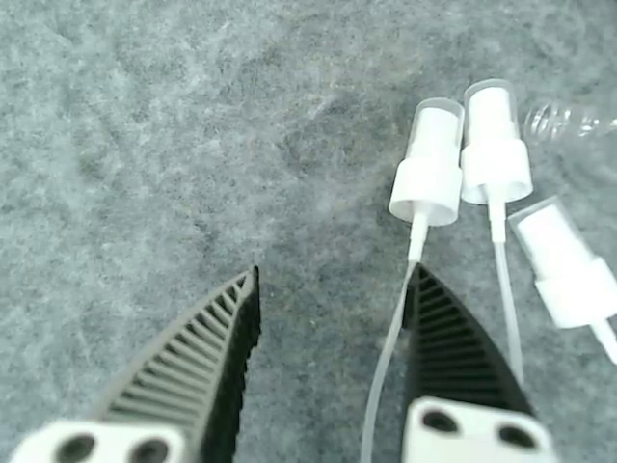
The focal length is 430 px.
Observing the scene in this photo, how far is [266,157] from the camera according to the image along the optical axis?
14.6 cm

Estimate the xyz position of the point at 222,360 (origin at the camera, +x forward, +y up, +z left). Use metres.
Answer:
(0.093, -0.027, 0.018)

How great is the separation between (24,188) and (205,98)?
0.065 metres

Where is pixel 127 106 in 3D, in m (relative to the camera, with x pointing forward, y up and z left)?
(0.148, 0.043, 0.061)

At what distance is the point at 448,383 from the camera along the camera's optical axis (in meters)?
0.086

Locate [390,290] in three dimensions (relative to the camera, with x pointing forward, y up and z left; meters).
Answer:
(0.139, -0.018, -0.027)

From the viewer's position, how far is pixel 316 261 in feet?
0.458

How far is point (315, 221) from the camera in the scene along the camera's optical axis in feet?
0.466

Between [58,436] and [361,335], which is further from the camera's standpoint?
[361,335]

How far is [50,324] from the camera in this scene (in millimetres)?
134

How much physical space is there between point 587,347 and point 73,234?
166 millimetres

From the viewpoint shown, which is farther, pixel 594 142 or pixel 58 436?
pixel 594 142

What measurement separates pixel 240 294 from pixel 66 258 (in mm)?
64

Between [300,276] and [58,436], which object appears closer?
[58,436]

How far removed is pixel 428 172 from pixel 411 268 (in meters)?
0.029

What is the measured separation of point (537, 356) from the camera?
0.136 meters

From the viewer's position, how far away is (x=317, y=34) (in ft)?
0.509

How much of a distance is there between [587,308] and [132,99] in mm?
158

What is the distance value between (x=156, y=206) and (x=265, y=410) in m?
0.072

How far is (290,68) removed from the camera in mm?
152

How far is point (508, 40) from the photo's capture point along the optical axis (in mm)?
158
